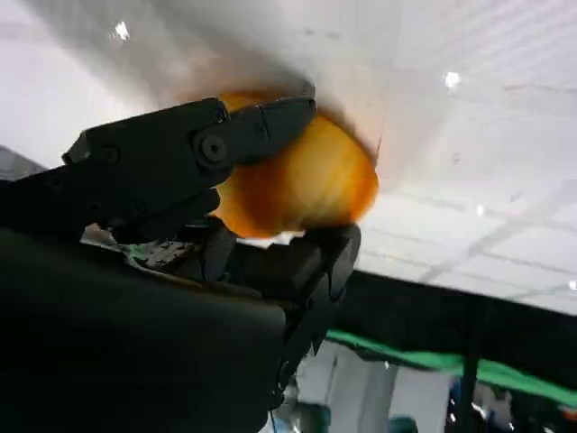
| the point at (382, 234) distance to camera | 0.29 meters |
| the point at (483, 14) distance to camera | 0.08 meters |
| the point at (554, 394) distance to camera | 0.69 meters |
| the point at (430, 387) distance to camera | 2.04 meters |
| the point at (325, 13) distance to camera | 0.10 meters |
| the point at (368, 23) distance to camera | 0.09 meters |
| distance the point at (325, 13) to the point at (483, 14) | 0.04 meters |
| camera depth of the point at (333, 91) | 0.13 meters |
